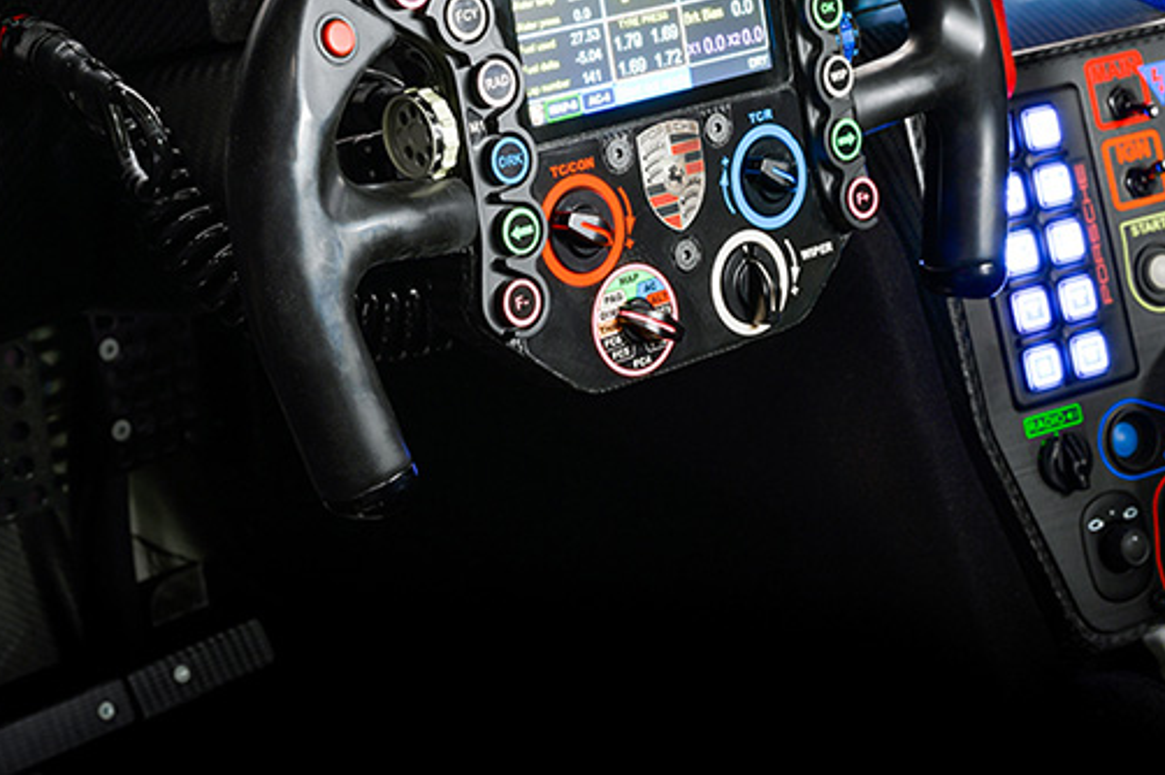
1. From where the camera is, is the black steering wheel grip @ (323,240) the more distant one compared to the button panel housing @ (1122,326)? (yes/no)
no
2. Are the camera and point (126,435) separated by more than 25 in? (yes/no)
yes
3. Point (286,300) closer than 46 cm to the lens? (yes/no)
no
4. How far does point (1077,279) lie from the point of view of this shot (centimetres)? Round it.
134 cm
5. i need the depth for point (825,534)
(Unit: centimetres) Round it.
134 cm
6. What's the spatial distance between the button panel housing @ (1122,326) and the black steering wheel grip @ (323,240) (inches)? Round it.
22 in
